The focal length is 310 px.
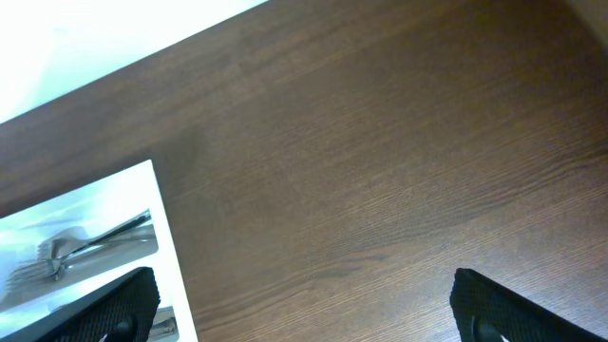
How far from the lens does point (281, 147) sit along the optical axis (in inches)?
16.75

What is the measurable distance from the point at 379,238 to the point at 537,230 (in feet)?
0.60

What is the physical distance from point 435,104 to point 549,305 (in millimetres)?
268

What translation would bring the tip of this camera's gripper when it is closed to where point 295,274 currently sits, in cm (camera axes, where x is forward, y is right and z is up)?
(28.9, -0.6, -9.5)

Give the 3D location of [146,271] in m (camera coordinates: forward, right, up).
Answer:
(0.091, -0.046, -0.030)

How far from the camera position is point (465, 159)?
39.0 cm

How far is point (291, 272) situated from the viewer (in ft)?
1.26

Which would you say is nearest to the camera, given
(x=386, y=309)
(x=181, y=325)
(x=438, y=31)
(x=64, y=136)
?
(x=181, y=325)

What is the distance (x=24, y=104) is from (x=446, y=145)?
2.083ft

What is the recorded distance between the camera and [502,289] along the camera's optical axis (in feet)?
0.25

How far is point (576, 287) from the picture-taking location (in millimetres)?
342

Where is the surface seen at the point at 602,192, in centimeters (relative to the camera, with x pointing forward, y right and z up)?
(36.0, 35.6, -2.7)

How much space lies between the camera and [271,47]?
1.528 ft

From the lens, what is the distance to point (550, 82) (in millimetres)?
399

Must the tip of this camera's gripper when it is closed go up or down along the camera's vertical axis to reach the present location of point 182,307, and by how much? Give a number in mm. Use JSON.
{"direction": "down", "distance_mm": 117}

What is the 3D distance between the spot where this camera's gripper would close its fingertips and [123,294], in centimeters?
4.8

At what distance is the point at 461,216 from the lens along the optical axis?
0.38 metres

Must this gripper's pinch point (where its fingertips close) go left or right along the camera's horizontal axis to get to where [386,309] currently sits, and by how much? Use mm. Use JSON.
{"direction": "right", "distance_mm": 100}

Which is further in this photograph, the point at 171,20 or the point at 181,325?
the point at 171,20

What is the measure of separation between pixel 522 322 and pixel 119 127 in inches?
20.69

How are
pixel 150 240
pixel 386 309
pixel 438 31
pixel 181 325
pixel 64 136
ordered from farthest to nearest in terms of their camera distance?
pixel 64 136
pixel 438 31
pixel 150 240
pixel 386 309
pixel 181 325

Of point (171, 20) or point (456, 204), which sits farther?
point (171, 20)

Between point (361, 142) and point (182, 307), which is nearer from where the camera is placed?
point (182, 307)

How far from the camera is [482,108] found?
402 millimetres

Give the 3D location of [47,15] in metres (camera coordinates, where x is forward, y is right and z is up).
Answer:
(0.375, -0.312, 0.189)

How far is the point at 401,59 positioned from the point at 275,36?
0.627ft

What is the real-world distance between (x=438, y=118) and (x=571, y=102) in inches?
6.50
